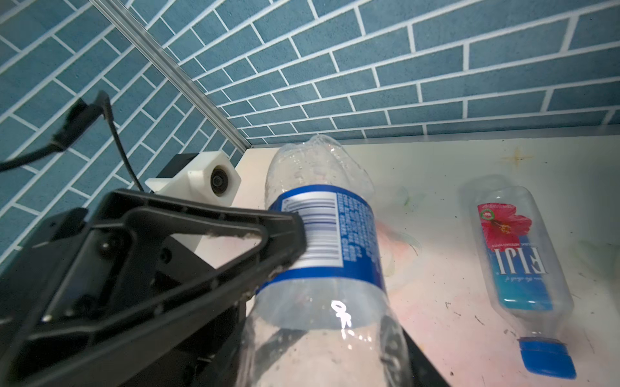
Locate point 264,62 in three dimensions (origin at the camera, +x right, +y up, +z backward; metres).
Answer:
(-0.100, 0.263, -0.435)

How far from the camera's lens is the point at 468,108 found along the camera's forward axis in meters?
0.347

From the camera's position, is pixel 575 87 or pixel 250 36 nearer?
pixel 575 87

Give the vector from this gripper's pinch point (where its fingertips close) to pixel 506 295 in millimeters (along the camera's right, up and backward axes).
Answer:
(176, -29, -106)

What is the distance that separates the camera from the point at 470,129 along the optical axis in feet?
1.228

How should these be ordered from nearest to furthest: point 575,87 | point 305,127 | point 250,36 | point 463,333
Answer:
point 463,333 → point 575,87 → point 250,36 → point 305,127

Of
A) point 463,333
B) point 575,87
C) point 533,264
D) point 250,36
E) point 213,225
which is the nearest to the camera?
point 213,225

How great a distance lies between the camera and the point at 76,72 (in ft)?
1.451

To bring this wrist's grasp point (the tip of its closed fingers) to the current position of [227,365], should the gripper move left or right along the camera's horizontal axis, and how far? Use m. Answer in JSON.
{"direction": "left", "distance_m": 0.026}

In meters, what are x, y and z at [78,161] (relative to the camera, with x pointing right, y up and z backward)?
(-0.495, 0.081, -0.457)

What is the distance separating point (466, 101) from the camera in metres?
0.340

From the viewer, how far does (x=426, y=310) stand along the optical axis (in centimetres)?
26.5

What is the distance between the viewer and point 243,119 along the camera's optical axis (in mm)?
641

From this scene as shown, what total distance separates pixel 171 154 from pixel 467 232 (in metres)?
0.678

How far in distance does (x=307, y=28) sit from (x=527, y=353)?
453 mm

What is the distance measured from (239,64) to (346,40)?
253 millimetres

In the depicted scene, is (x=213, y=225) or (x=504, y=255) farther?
(x=504, y=255)

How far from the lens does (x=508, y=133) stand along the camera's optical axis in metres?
0.339

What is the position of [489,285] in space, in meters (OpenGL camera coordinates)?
(0.198, -0.088, -0.249)

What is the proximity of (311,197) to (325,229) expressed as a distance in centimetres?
1.5

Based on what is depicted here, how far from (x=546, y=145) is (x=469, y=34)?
0.174 meters

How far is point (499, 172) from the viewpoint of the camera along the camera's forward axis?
1.000 feet

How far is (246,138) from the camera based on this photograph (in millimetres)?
728

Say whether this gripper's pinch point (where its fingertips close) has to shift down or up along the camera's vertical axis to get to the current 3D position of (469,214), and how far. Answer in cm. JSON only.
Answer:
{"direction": "up", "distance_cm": 3.5}

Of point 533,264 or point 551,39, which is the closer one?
point 533,264

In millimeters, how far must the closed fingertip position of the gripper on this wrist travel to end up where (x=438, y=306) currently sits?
233

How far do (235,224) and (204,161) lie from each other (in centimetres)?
7.1
